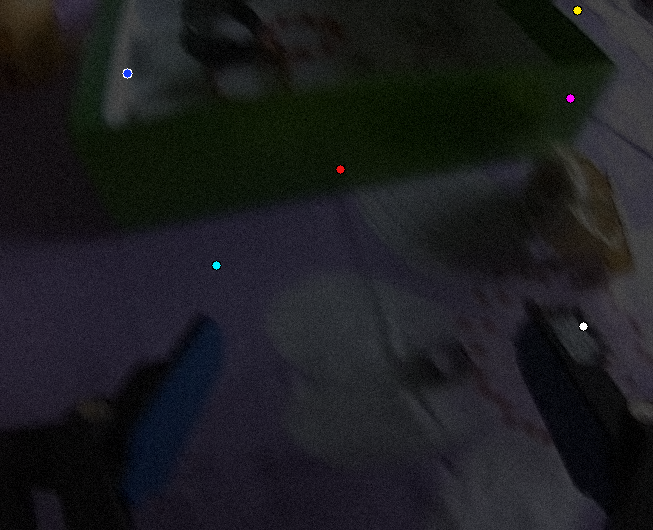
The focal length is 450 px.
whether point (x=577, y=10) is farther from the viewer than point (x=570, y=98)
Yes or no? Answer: Yes.
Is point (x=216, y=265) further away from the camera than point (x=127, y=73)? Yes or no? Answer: No.
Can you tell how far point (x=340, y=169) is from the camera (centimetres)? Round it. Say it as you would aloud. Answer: Twenty-one centimetres.
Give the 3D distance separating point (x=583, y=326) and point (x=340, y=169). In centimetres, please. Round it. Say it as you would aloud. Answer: Fifteen centimetres.
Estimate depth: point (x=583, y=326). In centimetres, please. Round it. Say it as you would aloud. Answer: Twenty centimetres.
